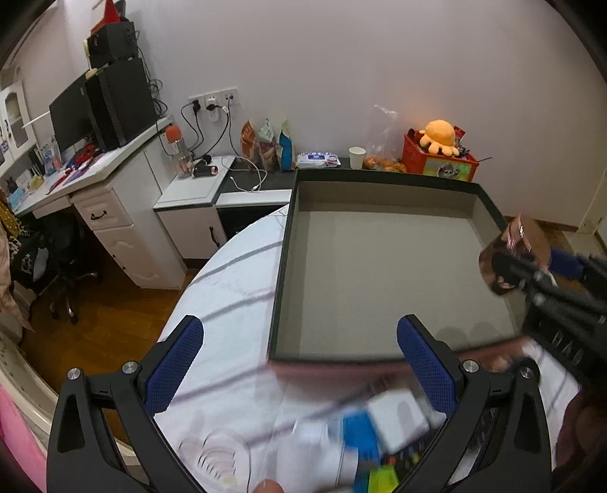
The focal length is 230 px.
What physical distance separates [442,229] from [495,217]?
8.4 centimetres

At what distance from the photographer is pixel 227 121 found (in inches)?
37.41

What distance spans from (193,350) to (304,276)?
0.16 metres

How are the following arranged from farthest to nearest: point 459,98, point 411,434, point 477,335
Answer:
point 459,98, point 477,335, point 411,434

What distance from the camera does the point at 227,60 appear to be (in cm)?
73.8

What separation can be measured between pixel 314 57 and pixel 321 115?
0.28 metres

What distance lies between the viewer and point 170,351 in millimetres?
76

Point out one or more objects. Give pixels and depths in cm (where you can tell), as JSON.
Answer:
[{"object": "black monitor", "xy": [70, 114]}, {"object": "striped cloth-covered table", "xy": [235, 273], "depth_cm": 25.9}, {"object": "white desk", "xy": [95, 167]}, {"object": "speaker", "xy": [121, 102], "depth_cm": 59.6}]

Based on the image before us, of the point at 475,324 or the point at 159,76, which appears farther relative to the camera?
the point at 159,76

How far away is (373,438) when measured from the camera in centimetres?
12.8

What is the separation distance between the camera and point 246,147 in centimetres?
96.1

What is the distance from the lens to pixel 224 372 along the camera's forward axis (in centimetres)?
18.4

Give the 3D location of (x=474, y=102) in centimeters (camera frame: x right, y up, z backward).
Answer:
(87.1, 72.5, -73.3)

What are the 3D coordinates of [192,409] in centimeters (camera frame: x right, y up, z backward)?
(-9.4, -14.2, -15.7)

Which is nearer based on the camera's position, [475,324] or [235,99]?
[475,324]

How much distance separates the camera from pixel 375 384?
0.17 m

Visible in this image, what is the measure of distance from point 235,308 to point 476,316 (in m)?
0.26

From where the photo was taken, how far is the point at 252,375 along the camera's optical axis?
18.2cm
